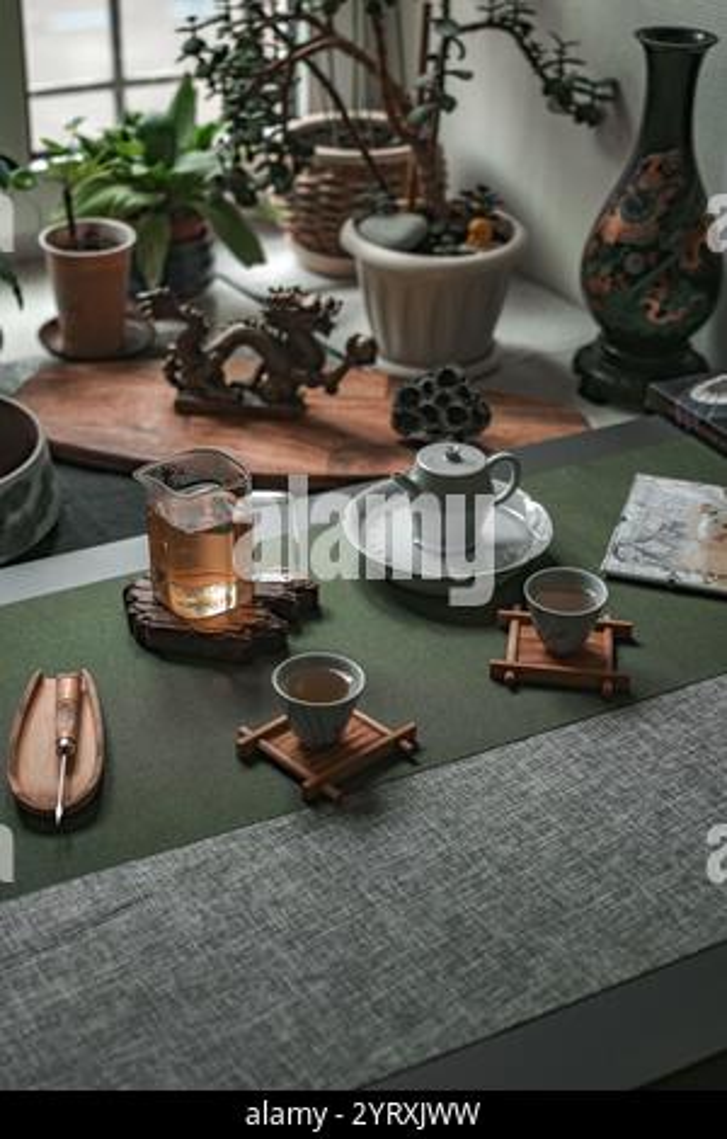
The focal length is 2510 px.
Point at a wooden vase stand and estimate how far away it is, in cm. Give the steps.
Location: (221, 631)
Opposite edges: (129, 628), (318, 611)
Size in pixels = sqrt((318 - 129)^2 + (628 - 611)^2) = 190 px
Actual size: about 13.0 cm
Depth = focal length * actual size / size in pixels = 2510 * 13.0 / 190 = 171.7 cm
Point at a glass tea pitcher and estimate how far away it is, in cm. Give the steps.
Location: (202, 531)
Opposite edges: (197, 451), (207, 619)
Size in pixels = sqrt((207 - 197)^2 + (619 - 451)^2) = 168 px
Actual size: about 11.5 cm
Depth = focal length * actual size / size in pixels = 2510 * 11.5 / 168 = 171.8 cm
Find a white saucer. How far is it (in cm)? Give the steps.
Location: (434, 568)
Opposite edges: (345, 534), (548, 546)
Size in pixels = sqrt((548 - 345)^2 + (546 - 534)^2) = 203 px
Actual size: about 14.9 cm
Depth = focal length * actual size / size in pixels = 2510 * 14.9 / 203 = 184.2 cm
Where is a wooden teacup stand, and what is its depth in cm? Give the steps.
Location: (330, 759)
Opposite edges: (241, 757), (418, 750)
Size in pixels = sqrt((418 - 241)^2 + (757 - 750)^2) = 177 px
Actual size: about 11.3 cm
Depth = focal length * actual size / size in pixels = 2510 * 11.3 / 177 = 160.2 cm
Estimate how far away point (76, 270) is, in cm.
226.7
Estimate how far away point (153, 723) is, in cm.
165.0
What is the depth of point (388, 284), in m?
2.261
